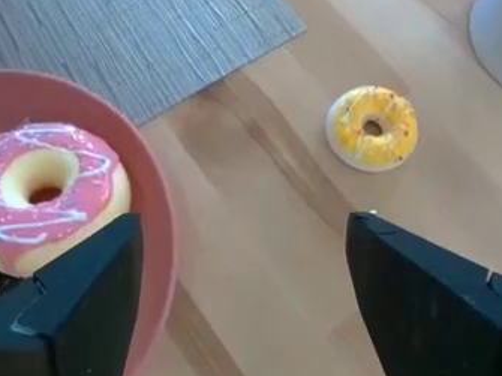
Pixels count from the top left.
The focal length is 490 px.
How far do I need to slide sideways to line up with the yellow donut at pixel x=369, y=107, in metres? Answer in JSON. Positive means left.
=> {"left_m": -0.077}
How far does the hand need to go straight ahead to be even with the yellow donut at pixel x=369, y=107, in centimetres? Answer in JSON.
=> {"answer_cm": 16.7}
